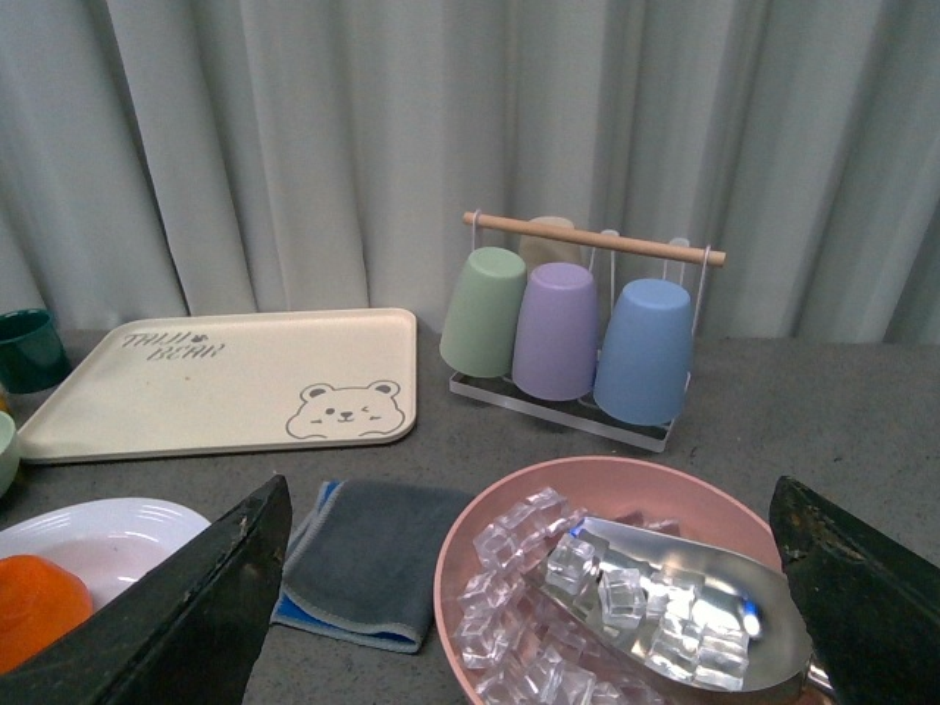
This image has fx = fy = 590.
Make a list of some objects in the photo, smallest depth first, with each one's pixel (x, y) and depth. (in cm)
- clear plastic ice cube: [723, 664], 27.9 cm
- clear plastic ice cube: [623, 599], 31.4 cm
- clear plastic ice cube: [569, 567], 33.5 cm
- clear plastic ice cube: [486, 592], 33.7 cm
- orange fruit: [41, 601], 35.1 cm
- clear plastic ice cube: [497, 550], 35.3 cm
- pink bowl: [605, 486], 39.1 cm
- dark gray cloth: [360, 567], 42.0 cm
- white plate: [109, 545], 43.5 cm
- pastel plastic cup: [644, 363], 47.3 cm
- pastel plastic cup: [9, 453], 49.2 cm
- pastel plastic cup: [555, 350], 50.8 cm
- pastel plastic cup: [482, 315], 53.4 cm
- cup drying rack: [583, 413], 57.5 cm
- pastel plastic cup: [536, 251], 60.1 cm
- gray curtain: [165, 157], 62.6 cm
- pastel plastic cup: [33, 356], 63.7 cm
- cream bear tray: [344, 378], 65.6 cm

